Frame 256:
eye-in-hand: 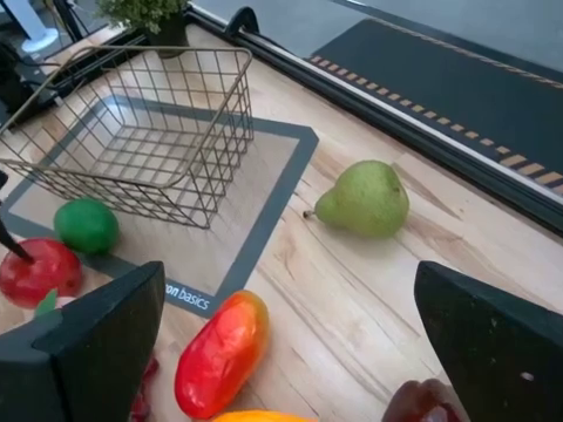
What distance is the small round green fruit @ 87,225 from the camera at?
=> 0.420 m
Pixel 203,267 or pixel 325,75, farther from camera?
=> pixel 325,75
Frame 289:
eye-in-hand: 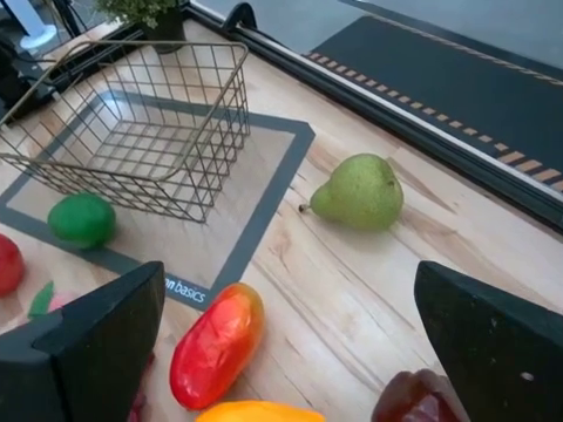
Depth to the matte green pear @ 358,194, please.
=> 0.380 m
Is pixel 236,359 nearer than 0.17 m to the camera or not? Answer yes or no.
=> no
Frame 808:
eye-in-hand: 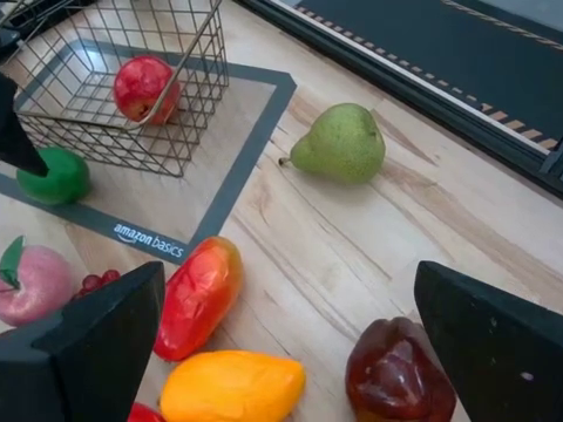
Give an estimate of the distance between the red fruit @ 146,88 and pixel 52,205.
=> 0.187 m
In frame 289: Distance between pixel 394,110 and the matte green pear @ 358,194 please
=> 0.186 m
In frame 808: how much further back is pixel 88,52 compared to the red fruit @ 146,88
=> 0.178 m
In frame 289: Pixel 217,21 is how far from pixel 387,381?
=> 0.666 m
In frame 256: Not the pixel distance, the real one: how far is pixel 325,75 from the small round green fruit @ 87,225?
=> 0.392 m
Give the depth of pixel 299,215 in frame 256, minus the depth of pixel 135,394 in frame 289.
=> 0.369 m
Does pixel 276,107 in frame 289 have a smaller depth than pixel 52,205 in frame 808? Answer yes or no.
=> no
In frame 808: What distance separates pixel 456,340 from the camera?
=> 0.091 m
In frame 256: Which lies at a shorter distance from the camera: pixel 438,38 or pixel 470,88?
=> pixel 470,88
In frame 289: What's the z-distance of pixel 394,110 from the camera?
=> 0.508 m
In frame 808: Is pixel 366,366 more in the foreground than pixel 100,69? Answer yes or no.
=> yes
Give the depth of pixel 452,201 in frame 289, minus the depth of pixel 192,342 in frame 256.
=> 0.101 m
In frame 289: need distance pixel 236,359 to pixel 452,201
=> 0.286 m
